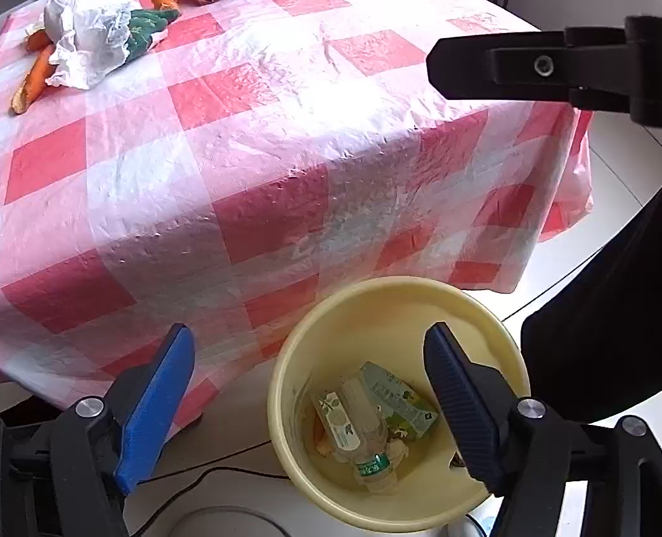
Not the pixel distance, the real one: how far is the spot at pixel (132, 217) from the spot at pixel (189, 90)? 10.2 cm
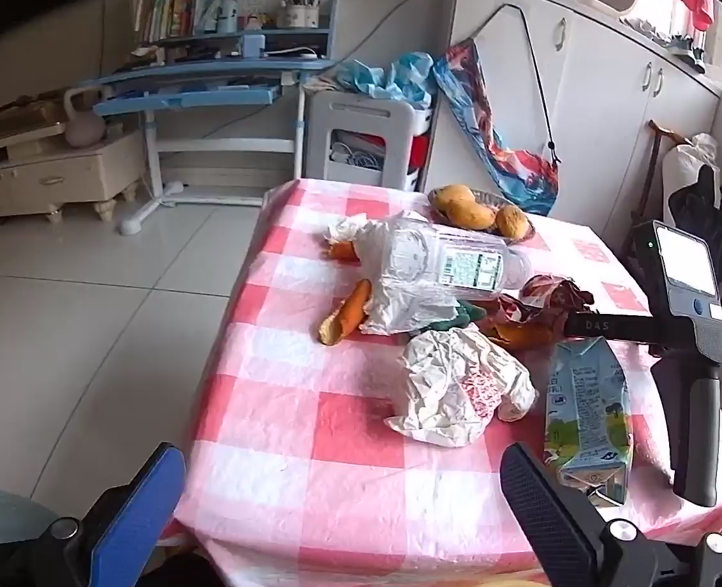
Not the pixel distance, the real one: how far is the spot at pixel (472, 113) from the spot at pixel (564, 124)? 36.7 cm
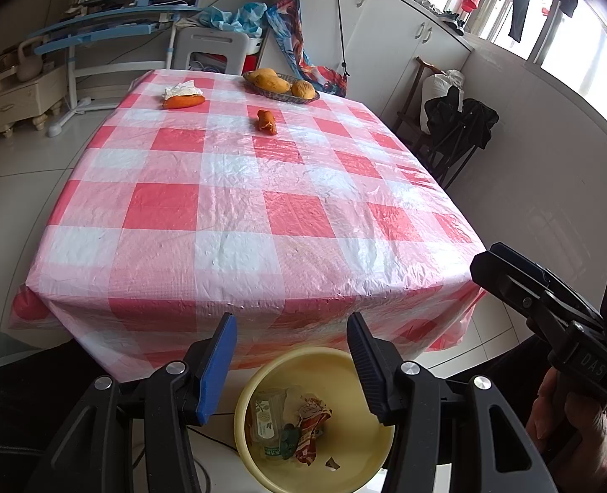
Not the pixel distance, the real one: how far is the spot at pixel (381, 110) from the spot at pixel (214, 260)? 159.4 cm
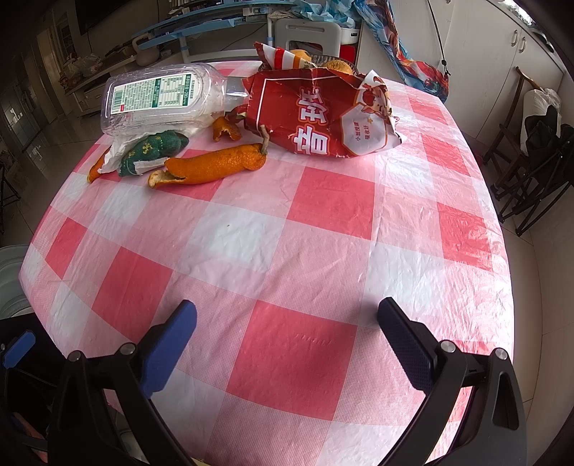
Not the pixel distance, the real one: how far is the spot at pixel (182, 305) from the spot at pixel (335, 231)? 10.1 cm
